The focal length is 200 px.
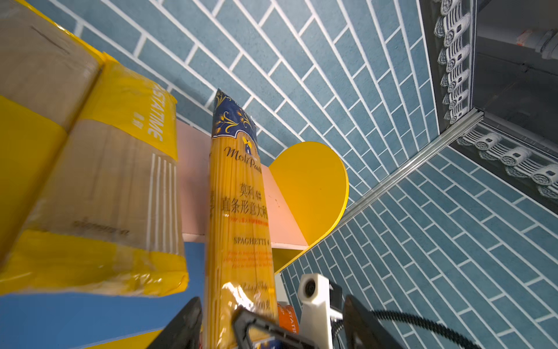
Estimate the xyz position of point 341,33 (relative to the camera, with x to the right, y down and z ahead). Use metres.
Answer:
(0.134, -0.282, 0.375)

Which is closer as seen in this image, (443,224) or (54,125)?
(54,125)

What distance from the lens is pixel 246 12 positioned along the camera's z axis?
1.031 ft

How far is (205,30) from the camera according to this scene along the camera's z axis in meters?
0.315

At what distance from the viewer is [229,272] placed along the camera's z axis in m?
0.170

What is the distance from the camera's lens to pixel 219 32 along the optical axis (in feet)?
1.056

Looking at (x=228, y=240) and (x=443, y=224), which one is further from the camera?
(x=443, y=224)

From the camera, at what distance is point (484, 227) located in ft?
1.866

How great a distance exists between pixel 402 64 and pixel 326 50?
21.4 centimetres

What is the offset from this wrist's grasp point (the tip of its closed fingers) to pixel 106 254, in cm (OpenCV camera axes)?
(-9.2, -1.8, 1.6)

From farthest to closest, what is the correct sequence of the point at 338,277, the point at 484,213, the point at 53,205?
the point at 338,277 → the point at 484,213 → the point at 53,205

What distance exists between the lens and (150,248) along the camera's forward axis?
13.1cm

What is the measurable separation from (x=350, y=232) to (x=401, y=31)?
65.0 cm

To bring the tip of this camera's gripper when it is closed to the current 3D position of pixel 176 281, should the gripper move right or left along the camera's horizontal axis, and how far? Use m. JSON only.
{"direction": "left", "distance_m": 0.066}

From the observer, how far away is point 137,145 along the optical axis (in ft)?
0.590

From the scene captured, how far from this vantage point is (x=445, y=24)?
0.423 meters

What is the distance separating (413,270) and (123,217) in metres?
0.809

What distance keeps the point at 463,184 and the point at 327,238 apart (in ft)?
1.679

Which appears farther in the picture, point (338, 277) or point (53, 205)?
point (338, 277)

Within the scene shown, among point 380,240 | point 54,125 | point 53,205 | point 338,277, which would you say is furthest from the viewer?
point 338,277

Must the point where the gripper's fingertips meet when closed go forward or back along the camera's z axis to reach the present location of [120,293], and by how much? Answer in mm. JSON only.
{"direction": "forward", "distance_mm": 22}

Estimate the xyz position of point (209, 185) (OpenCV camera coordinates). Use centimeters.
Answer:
(-6.7, -0.5, 21.0)

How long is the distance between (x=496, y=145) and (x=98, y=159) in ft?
3.141

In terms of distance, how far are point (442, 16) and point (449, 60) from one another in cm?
12.3

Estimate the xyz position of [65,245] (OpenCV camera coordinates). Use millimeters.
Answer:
(-104, 26, 99)

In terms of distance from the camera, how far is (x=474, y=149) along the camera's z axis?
64.4 centimetres

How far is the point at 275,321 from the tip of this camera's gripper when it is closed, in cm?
10.5
